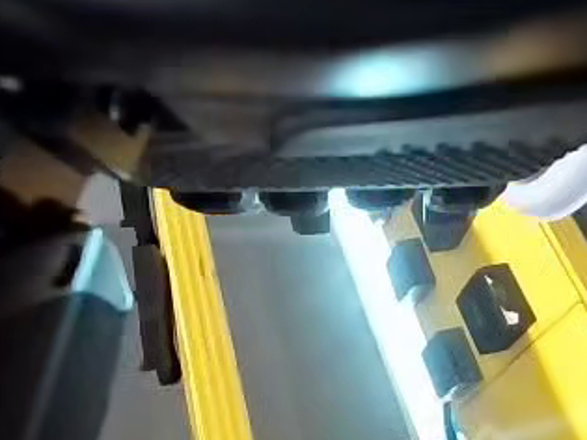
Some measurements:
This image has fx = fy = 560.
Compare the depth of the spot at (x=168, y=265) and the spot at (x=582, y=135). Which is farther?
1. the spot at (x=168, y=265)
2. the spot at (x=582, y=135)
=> 1
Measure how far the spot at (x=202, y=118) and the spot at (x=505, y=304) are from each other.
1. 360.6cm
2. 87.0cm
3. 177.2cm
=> 2
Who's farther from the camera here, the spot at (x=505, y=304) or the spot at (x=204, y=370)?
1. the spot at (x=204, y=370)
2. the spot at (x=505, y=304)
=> 2
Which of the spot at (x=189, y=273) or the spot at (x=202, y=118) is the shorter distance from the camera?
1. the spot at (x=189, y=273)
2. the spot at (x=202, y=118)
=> 2
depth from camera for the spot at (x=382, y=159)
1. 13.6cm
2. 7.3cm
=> 2
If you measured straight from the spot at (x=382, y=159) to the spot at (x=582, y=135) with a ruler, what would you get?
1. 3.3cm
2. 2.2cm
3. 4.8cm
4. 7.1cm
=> 2
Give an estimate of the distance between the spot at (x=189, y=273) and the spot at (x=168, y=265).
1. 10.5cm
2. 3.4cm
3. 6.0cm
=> 2
